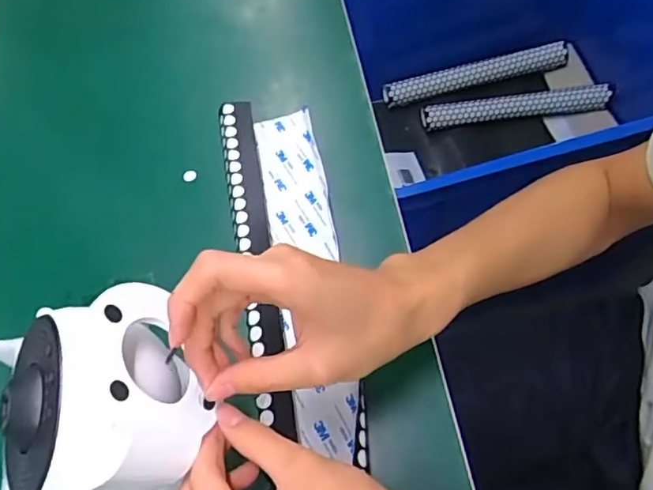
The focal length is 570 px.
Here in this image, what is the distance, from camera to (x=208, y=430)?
29.3 centimetres

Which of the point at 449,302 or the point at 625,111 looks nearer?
the point at 449,302

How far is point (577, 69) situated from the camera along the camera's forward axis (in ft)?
3.24

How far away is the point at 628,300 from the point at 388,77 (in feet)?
1.98

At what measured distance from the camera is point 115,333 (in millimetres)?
276

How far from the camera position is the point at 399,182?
0.97 m

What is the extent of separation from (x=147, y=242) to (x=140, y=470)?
1.633 ft

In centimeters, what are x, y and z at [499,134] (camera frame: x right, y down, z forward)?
(29.8, -18.9, 98.5)

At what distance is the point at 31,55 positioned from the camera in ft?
1.92

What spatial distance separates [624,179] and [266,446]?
0.33 metres

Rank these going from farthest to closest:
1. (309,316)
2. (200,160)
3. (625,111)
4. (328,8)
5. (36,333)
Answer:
(625,111), (200,160), (328,8), (36,333), (309,316)

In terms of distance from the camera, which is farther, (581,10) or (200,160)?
(581,10)

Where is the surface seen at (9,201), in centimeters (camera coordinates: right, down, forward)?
(-36.7, -5.0, 65.7)

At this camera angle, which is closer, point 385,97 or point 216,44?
point 216,44

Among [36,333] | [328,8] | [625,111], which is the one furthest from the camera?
[625,111]

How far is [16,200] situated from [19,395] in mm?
434

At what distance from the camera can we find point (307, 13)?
0.56 metres

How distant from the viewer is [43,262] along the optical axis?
690mm

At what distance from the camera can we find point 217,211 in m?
0.74

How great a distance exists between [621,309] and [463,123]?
1.680 feet

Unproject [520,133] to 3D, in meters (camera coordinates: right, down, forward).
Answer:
(0.334, -0.190, 0.984)

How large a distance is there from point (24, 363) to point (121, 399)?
8.8cm

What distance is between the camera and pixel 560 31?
1.02 m
